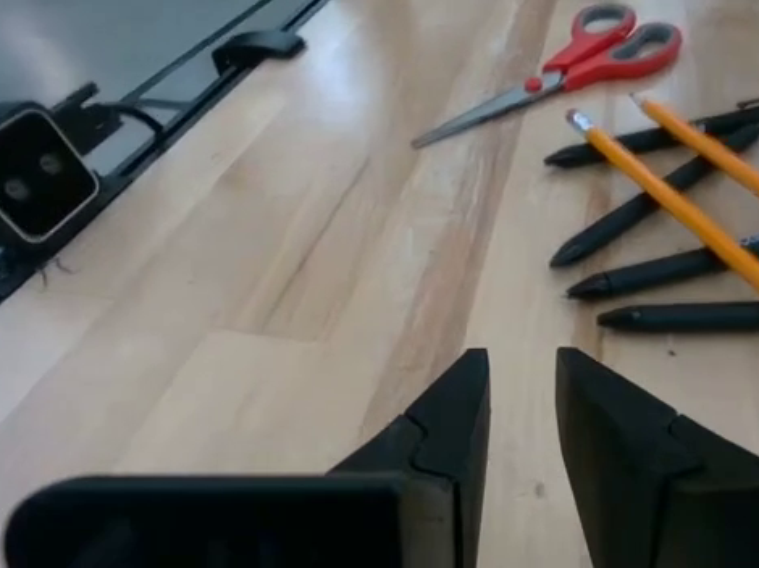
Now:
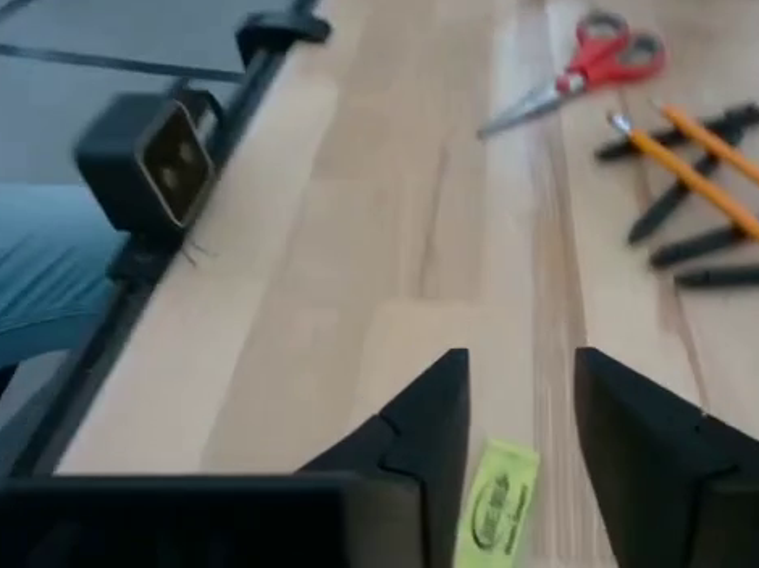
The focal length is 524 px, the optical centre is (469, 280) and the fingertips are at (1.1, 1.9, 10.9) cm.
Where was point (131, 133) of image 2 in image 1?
out of view
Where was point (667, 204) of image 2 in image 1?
[621, 221]
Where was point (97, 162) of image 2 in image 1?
out of view
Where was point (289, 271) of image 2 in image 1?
[137, 293]
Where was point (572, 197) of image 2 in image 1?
[499, 213]
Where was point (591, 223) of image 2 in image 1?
[513, 244]
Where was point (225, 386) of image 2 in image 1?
[0, 421]
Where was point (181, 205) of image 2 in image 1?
[41, 219]
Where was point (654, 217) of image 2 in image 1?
[595, 237]
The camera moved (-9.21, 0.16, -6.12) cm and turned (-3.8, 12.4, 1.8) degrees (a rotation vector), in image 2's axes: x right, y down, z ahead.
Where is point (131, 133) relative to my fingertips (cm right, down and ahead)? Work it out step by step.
In image 1: out of view, so can't triangulate
Depth by eye ≈ 20.2 cm
Right of the camera ≈ -13.2 cm
Down from the camera ≈ -5.8 cm
From the fingertips = (right, down, depth) - fingertips = (-13.2, -5.8, 20.2) - (1.1, 1.9, 10.9) = (-14.3, -7.7, 9.3) cm
If I closed now, would that point be between the fingertips? no
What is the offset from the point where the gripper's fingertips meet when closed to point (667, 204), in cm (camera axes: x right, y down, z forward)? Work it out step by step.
In image 1: (621, 221)
Lens distortion: small
With the camera's turn undone = (621, 221) rotated by (3.8, -12.4, -1.8) degrees = (502, 185)
Shift in x = 502 - 667 = -165 px
Pixels from centre = 502 - 469 = 33 px
Depth = (focal length · move right - pixels from centre · move ahead) / shift = (524 · (-9.21) - 33 · (-6.12)) / (-165) = (-4826.04 - (-201.96)) / (-165) = -4624.08 / (-165) = 28.0 cm
Right of the camera = (x - centre x) · depth / focal length = (667 - 469) · 28.0 / 524 = 10.6 cm
Down from the camera = (y - centre y) · depth / focal length = (204 - 280) · 28.0 / 524 = -4.1 cm
From the fingertips = (right, down, depth) - fingertips = (10.6, -4.1, 28.0) - (1.1, 1.9, 10.9) = (9.5, -6.0, 17.1) cm
If I closed now, would that point be between the fingertips? no
